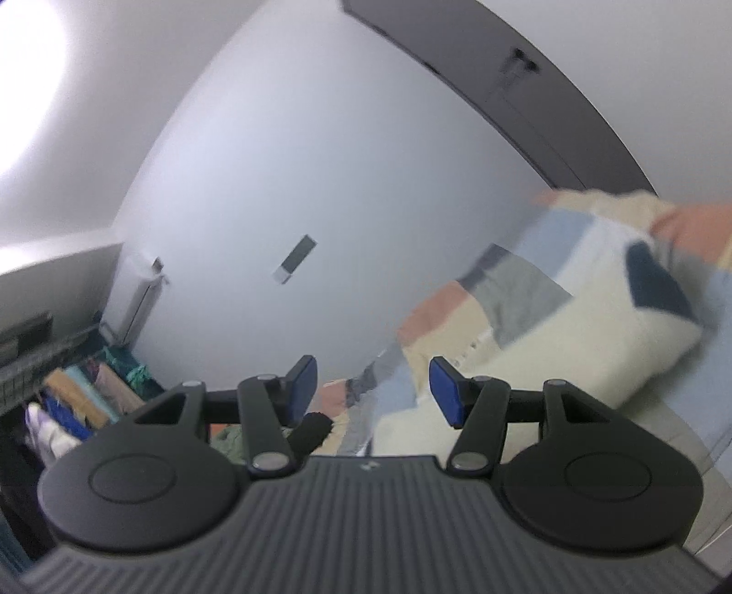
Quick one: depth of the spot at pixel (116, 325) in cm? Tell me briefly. It's about 208.5 cm away.
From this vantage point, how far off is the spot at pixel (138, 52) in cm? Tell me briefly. It's 124.6 cm away.
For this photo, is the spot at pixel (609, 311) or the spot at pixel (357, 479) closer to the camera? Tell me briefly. The spot at pixel (357, 479) is closer to the camera.
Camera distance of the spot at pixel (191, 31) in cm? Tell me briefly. Depth: 144.2 cm.
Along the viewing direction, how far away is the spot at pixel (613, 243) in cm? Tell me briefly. Approximately 44.2 cm.
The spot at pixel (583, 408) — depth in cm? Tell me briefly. Depth: 7.1 cm.
